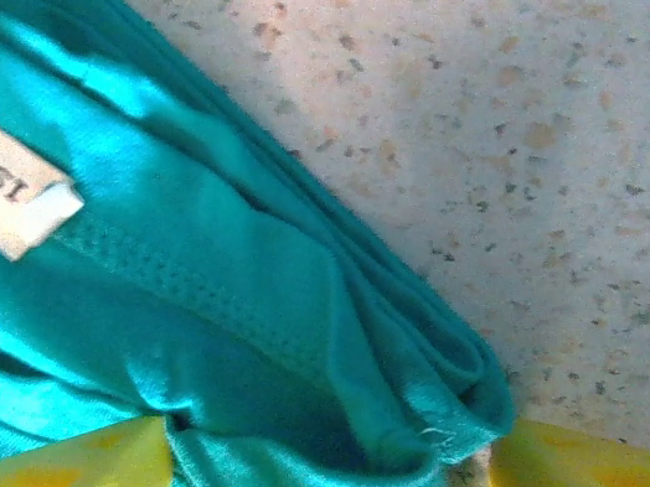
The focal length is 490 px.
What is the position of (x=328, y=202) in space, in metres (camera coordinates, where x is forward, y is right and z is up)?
(0.086, 0.001, 0.007)

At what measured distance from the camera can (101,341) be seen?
0.085m

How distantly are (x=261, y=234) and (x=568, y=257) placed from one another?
0.166 ft

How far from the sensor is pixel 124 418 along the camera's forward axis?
9.0 centimetres

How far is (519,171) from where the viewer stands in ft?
0.255

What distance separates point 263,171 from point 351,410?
0.140 ft

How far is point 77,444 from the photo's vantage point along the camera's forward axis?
0.253 feet

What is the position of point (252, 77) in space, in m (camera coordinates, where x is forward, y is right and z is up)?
(0.085, -0.013, 0.029)

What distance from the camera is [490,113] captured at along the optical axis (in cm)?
7.7

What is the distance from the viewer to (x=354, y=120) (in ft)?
0.271

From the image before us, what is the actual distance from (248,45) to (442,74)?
0.033 m

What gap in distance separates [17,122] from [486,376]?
0.091 meters

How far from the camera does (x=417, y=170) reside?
82 millimetres

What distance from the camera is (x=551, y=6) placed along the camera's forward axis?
71mm

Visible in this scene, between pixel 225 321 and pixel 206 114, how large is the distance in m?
0.035

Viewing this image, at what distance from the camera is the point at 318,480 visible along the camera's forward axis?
79 millimetres

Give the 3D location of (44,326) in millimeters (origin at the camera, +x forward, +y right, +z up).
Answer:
(85, -50, -15)
